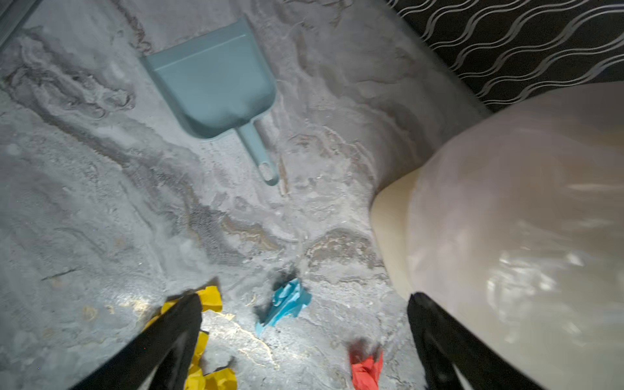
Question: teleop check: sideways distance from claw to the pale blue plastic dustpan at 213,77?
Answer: Just about 10.9 cm to the left.

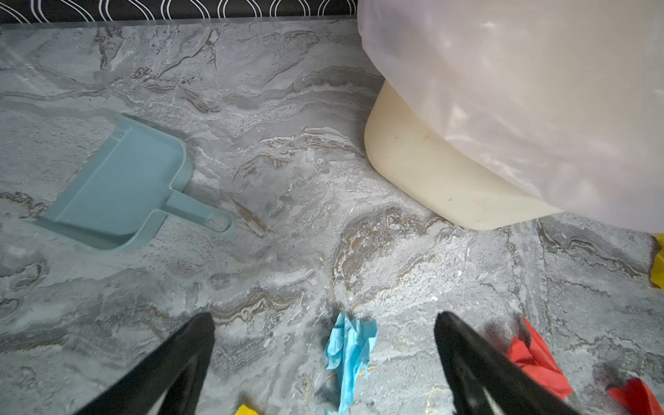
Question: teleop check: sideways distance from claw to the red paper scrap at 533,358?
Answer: Just about 20.0 cm to the right.

